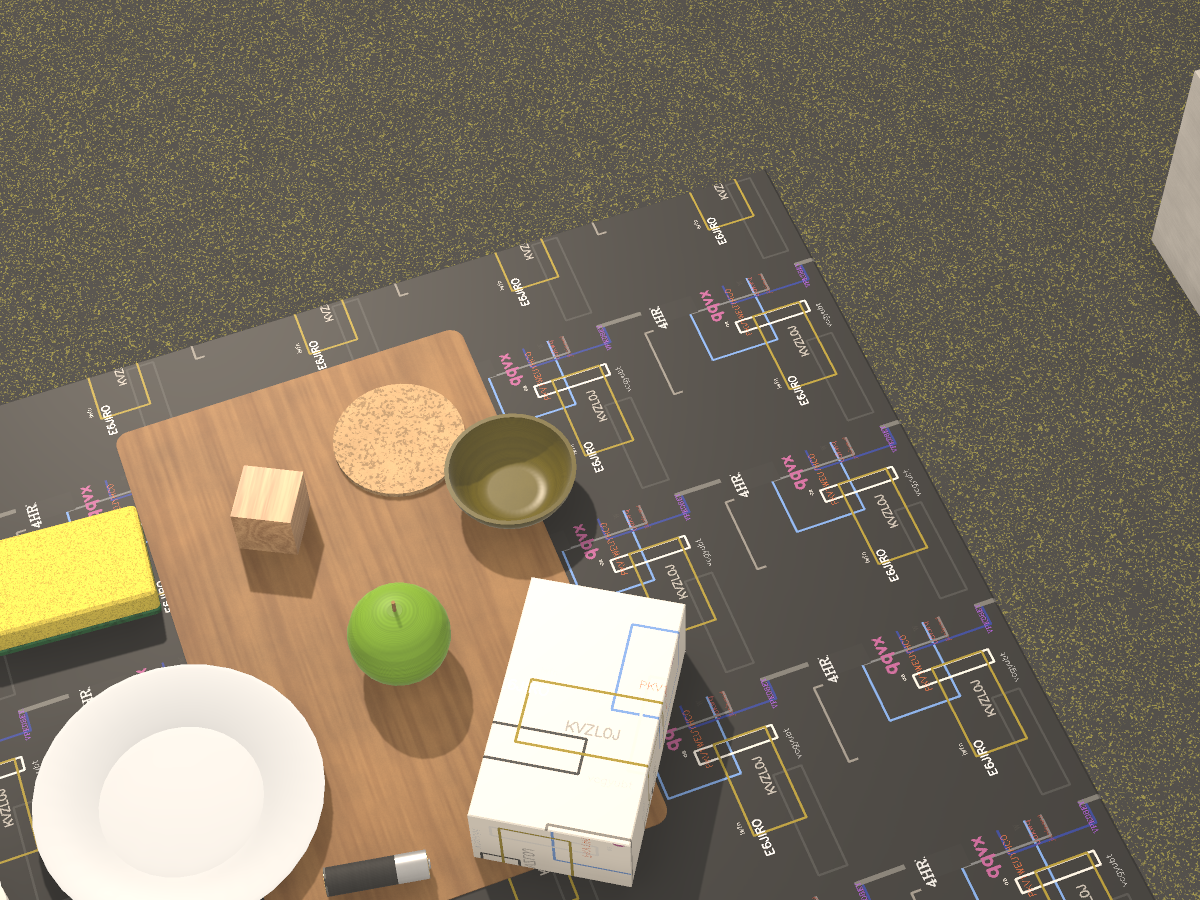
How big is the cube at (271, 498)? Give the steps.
Real size ≈ 5.5 cm
Edge pixels: (265, 550), (275, 469)
Apparent size = √((275 - 265)² + (550 - 469)²) = 82 px
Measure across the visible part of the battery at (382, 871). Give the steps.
Real size ≈ 6.6 cm
Edge pixels: (324, 882), (430, 863)
Apparent size = √((430 - 324)² + (882 - 863)²) = 108 px
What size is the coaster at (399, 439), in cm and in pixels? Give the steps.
Real size ≈ 8.1 cm
Edge pixels: (341, 416), (444, 458)
Apparent size = √((444 - 341)² + (458 - 416)²) = 111 px
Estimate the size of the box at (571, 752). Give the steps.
Real size ≈ 18.1 cm
Edge pixels: (545, 870), (608, 591)
Apparent size = √((608 - 545)² + (870 - 591)²) = 286 px
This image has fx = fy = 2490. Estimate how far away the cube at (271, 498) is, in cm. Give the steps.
Distance = focal length · real size / apparent size = 2490 · 5.5 / 82 = 167.0 cm
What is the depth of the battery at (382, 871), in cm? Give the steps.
Distance = focal length · real size / apparent size = 2490 · 6.6 / 108 = 152.2 cm
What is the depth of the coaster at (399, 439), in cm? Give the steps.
Distance = focal length · real size / apparent size = 2490 · 8.1 / 111 = 181.7 cm
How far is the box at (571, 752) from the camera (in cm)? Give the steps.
Distance = focal length · real size / apparent size = 2490 · 18.1 / 286 = 157.6 cm
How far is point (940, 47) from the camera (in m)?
2.75
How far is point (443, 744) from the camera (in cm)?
161.0
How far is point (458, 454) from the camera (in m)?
1.71
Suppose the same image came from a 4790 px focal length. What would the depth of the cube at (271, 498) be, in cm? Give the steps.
Distance = focal length · real size / apparent size = 4790 · 5.5 / 82 = 321.3 cm
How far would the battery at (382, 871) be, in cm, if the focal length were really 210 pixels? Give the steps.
Distance = focal length · real size / apparent size = 210 · 6.6 / 108 = 12.8 cm
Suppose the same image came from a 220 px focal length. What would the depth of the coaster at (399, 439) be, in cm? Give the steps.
Distance = focal length · real size / apparent size = 220 · 8.1 / 111 = 16.1 cm
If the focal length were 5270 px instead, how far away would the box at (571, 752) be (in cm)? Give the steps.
Distance = focal length · real size / apparent size = 5270 · 18.1 / 286 = 333.5 cm
